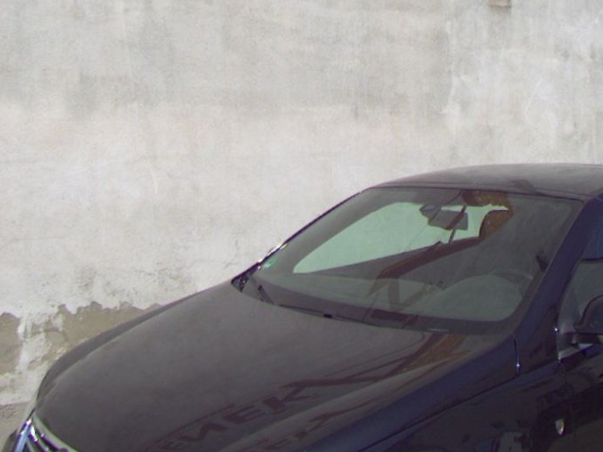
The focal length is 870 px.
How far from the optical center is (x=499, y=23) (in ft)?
18.5

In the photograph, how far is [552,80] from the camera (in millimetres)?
5996

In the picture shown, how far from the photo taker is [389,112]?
197 inches

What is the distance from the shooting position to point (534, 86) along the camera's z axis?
232 inches

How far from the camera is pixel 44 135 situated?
3714mm

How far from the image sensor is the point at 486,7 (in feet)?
18.2
